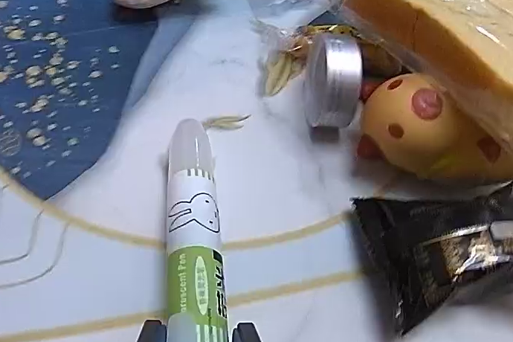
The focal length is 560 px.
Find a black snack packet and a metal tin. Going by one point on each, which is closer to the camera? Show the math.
Black snack packet: pixel (457, 256), depth ≈ 17.7 cm
Metal tin: pixel (334, 73), depth ≈ 20.6 cm
Comparison: 17.7 < 20.6
Answer: black snack packet
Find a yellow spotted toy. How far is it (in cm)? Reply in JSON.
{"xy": [413, 130], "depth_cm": 19.1}
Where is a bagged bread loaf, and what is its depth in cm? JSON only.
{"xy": [487, 33], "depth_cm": 17.1}
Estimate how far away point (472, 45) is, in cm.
16.8
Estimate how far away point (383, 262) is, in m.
0.192
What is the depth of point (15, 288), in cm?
19.5
